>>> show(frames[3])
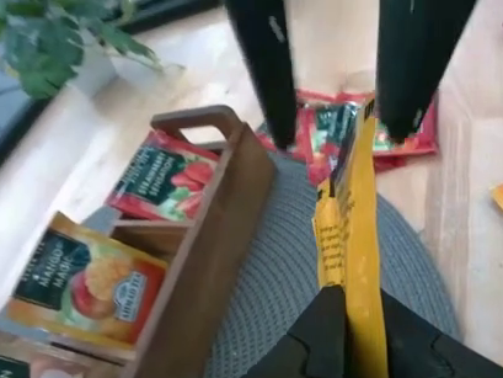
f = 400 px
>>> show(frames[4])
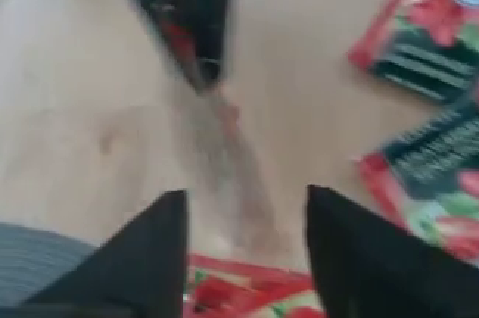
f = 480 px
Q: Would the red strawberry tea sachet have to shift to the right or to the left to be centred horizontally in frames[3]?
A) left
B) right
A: B
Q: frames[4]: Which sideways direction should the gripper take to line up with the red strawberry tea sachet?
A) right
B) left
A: A
